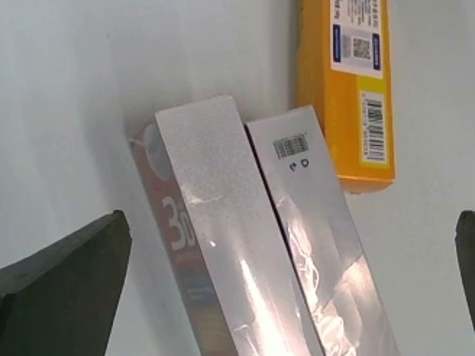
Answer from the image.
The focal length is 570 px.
how far ahead along the gripper direction is the silver carton at column 326, row 249
In cm, please.
Answer:
6.3 cm.
how far forward must the claw go to be level with the orange-yellow carton at column 345, row 71
In cm, please.
Answer:
16.9 cm.
Tell me if the orange-yellow carton at column 345, row 71 is further right than the fingers. (yes/no)
Answer:
Yes.
Do you need to move left to be aligned with the silver carton at column 326, row 249? (yes/no)
Answer:
No.
